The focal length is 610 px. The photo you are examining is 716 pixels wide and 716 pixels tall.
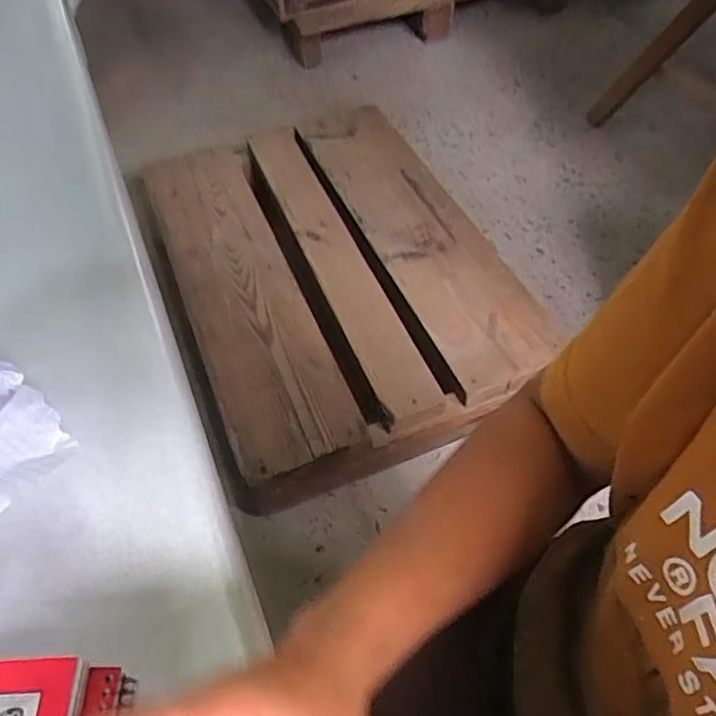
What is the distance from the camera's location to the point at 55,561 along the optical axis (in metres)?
0.347

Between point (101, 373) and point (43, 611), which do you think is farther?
point (101, 373)

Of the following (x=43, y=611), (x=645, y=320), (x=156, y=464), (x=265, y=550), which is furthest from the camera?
(x=265, y=550)

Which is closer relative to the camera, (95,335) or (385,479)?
(95,335)

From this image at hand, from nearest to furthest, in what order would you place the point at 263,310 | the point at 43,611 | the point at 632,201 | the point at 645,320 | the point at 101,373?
the point at 645,320, the point at 43,611, the point at 101,373, the point at 263,310, the point at 632,201

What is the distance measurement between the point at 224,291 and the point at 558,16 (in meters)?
1.786

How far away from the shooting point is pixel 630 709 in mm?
284

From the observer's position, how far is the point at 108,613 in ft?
1.075

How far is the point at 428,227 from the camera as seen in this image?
1448 millimetres

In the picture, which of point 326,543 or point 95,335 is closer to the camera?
point 95,335

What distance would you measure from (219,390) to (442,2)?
180.6 centimetres

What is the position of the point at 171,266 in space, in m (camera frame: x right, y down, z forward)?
(-0.431, -0.211, 1.398)

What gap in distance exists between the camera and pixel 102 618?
0.326 meters

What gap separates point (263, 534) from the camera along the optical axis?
118.0 cm

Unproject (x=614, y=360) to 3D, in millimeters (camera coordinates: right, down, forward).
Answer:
(124, 1, 298)

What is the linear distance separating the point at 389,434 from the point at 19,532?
86.0cm

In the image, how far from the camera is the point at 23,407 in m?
0.336

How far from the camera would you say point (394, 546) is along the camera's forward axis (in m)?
0.309

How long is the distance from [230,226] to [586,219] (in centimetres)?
97.2

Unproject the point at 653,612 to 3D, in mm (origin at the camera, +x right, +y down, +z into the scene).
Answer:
(130, 112, 268)

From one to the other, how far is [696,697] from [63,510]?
1.120 feet

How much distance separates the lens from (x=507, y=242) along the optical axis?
1.659m

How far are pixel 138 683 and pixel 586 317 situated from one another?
1360 mm
